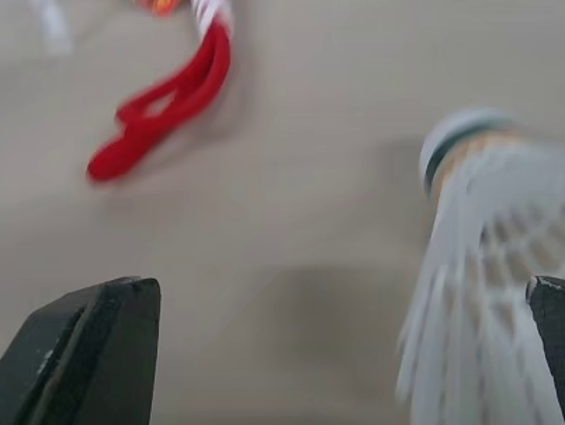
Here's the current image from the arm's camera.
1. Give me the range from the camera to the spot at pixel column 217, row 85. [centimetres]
18.5 centimetres
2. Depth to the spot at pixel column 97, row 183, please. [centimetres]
17.0 centimetres
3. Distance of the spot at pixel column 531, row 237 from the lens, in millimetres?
132 millimetres
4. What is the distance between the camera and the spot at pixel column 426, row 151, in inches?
5.9 inches
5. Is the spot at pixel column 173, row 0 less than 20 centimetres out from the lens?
nope
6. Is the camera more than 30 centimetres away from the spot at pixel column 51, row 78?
nope
